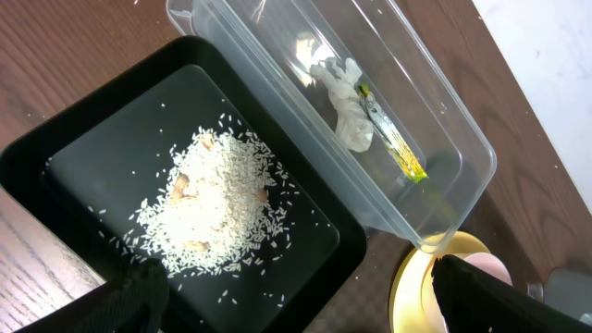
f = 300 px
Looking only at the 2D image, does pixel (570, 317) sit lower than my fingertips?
yes
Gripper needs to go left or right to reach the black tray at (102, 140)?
left
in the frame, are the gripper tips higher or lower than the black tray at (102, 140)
lower
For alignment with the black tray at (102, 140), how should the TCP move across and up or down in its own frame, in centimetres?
17.1 cm to the left / 2.1 cm down
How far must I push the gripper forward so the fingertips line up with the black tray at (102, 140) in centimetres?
around 17.3 cm
